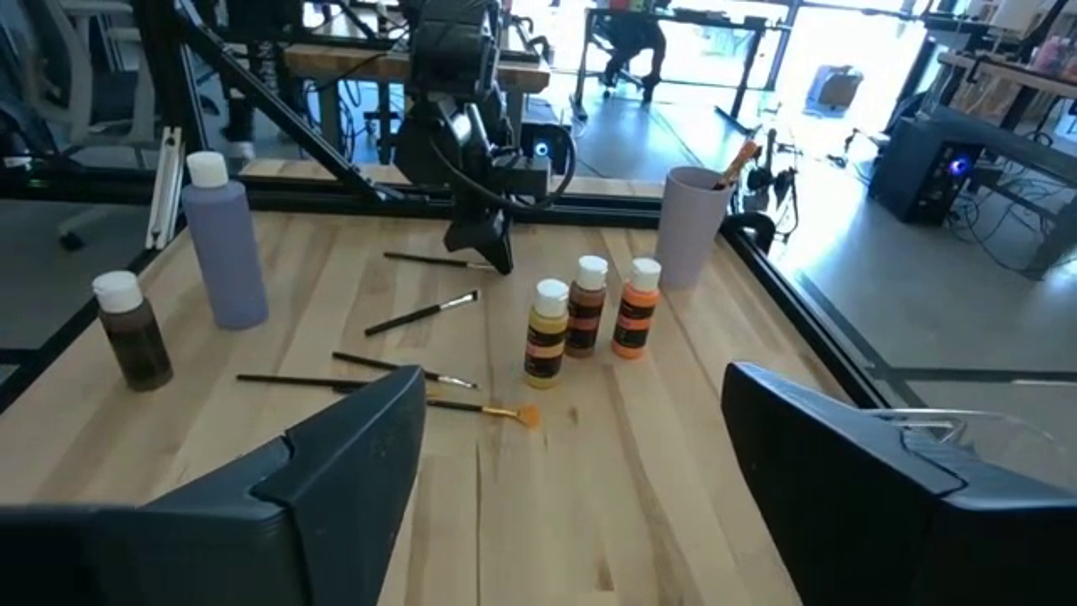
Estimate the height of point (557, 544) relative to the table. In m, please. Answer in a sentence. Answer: Its height is 0.000 m.
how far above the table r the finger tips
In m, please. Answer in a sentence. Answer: I'd estimate 0.269 m.
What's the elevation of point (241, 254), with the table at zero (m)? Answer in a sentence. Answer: Its height is 0.079 m.
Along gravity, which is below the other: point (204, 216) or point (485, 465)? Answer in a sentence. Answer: Point (485, 465) is lower.
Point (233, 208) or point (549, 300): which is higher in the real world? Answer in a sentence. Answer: Point (233, 208) is higher.
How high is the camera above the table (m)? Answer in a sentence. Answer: The camera is at 0.344 m.
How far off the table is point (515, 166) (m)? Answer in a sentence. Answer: It's 0.133 m up.
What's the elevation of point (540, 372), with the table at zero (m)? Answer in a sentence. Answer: Its height is 0.018 m.
